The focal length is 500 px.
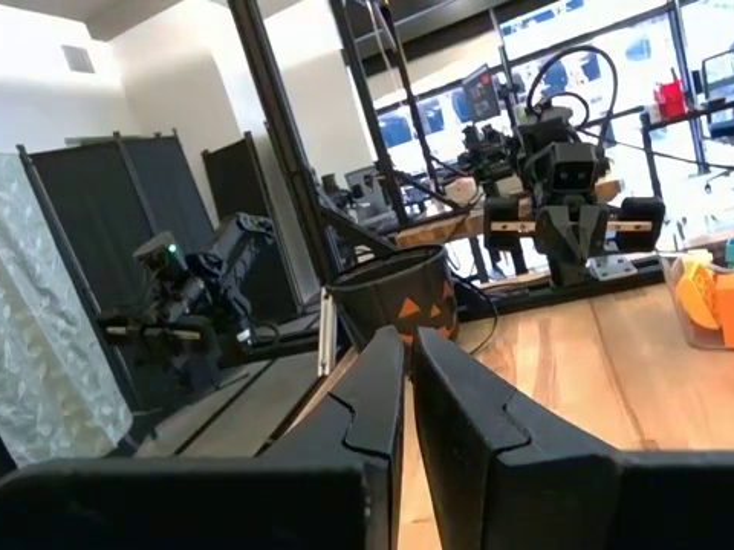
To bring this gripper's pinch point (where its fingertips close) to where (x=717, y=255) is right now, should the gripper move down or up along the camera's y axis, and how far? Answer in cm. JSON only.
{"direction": "up", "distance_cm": 3.8}

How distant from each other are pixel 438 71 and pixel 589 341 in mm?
3745

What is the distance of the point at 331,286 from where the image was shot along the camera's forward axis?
28.29 inches

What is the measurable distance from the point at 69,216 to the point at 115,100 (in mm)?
1788

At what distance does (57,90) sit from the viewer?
3.622 metres

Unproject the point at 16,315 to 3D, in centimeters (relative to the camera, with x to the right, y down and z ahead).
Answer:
(-168.2, 19.4, 236.9)

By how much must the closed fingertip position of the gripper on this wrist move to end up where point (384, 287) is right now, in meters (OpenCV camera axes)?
(0.011, -0.002, 0.498)

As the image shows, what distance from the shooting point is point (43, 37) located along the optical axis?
3644 millimetres

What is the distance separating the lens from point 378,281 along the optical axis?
0.604 metres

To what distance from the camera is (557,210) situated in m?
0.529

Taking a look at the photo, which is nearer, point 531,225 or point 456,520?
point 456,520

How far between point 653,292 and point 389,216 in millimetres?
1574

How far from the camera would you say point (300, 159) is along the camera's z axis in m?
0.777

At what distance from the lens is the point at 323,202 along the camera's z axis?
0.794 meters

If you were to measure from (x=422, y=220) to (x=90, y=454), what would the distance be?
2.006m

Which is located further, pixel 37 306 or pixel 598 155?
pixel 37 306

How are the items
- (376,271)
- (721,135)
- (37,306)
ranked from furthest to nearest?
(721,135) → (37,306) → (376,271)

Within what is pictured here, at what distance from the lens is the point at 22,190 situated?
8.450 ft

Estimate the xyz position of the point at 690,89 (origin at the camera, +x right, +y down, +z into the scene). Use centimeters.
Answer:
(251.6, -144.5, 381.2)

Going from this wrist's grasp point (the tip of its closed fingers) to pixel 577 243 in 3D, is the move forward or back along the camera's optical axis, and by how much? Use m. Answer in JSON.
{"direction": "forward", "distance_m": 0.393}

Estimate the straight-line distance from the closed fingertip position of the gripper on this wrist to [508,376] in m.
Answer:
0.490

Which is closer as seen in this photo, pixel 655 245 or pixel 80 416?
pixel 655 245

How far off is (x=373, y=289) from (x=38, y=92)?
155.08 inches

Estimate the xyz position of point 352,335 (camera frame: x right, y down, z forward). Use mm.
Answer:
(-19, 79, 659)

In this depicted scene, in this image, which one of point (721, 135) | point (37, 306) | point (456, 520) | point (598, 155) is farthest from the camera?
point (721, 135)

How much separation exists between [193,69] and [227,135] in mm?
579

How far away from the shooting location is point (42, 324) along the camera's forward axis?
8.097ft
